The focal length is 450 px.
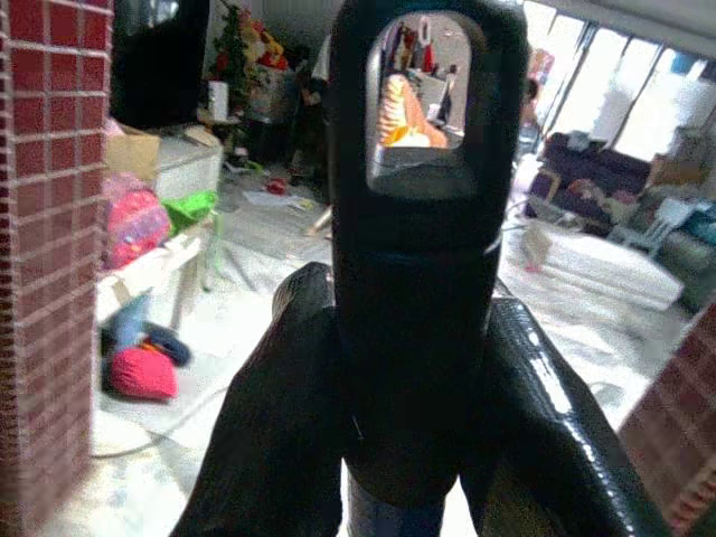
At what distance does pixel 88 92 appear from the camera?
0.60 m

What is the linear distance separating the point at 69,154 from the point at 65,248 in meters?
0.14

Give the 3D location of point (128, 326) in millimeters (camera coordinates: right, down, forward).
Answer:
(-604, 164, 1206)

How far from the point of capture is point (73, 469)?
2.830 feet

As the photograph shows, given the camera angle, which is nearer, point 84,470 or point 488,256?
point 488,256

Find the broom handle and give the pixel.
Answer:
(415,225)

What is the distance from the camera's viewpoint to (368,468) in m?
0.08

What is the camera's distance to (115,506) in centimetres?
89.7

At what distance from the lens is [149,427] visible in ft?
3.51

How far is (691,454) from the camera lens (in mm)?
559

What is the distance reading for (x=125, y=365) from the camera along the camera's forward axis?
1.12 meters

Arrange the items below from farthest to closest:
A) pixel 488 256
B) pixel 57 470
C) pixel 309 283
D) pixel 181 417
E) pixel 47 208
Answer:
pixel 181 417
pixel 57 470
pixel 47 208
pixel 309 283
pixel 488 256

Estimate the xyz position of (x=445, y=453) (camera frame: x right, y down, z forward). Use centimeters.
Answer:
(1.4, 3.0, 7.3)

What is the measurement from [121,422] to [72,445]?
0.742 feet

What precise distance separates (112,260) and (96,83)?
38.6 centimetres

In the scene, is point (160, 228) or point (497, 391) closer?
point (497, 391)

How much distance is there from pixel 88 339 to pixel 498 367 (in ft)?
2.89

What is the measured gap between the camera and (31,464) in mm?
736
